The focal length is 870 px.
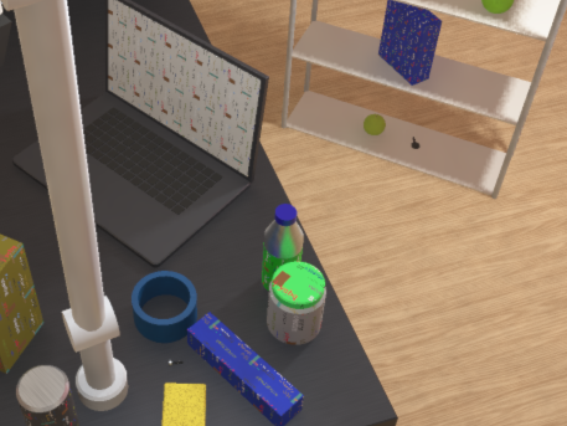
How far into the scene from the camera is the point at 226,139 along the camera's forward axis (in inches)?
56.82

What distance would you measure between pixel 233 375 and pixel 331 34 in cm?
160.3

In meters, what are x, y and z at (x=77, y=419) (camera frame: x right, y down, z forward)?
(-0.273, 0.274, 1.145)

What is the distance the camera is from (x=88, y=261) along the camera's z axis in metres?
0.936

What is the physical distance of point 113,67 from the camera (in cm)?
153.6

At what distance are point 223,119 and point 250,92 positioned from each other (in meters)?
0.091

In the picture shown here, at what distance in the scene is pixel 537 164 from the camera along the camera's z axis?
269.7cm

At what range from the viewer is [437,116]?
2813 mm

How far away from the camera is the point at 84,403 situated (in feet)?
3.870

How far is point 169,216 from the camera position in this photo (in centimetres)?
140.2

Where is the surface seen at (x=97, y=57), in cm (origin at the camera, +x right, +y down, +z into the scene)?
(-36.2, -30.2, 166.7)

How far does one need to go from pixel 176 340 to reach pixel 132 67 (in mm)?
511

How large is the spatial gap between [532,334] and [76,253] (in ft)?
5.403

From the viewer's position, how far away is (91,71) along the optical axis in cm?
164.0

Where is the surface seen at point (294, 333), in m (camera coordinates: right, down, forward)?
(0.015, 0.170, 1.247)

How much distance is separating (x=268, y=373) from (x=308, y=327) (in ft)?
0.297

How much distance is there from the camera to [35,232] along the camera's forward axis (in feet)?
4.525
